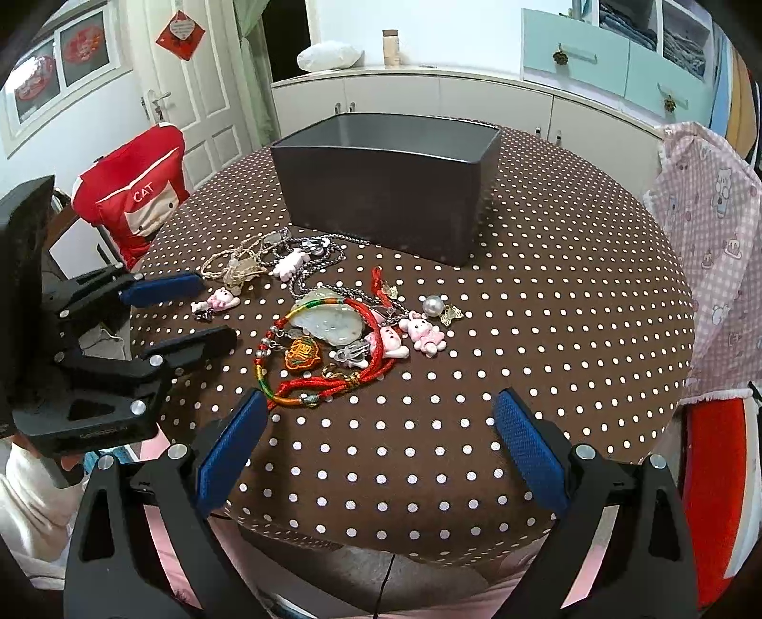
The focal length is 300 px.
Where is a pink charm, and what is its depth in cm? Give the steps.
Pixel: (427, 336)
Edges: (408, 315), (438, 351)
Size in pixels = √((438 - 408)² + (351 - 315)²) = 47 px
Real size ≈ 2.4 cm
Depth = focal length · real size / size in pixels = 300 · 2.4 / 47 = 15.3 cm
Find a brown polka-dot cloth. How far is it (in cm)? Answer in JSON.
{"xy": [572, 295], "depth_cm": 15.6}
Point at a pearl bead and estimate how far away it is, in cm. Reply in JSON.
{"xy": [432, 304], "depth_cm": 14.9}
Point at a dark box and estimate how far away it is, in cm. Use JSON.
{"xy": [395, 181], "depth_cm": 15.0}
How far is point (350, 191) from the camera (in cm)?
16.9
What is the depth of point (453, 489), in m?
0.10
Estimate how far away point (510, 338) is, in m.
0.14
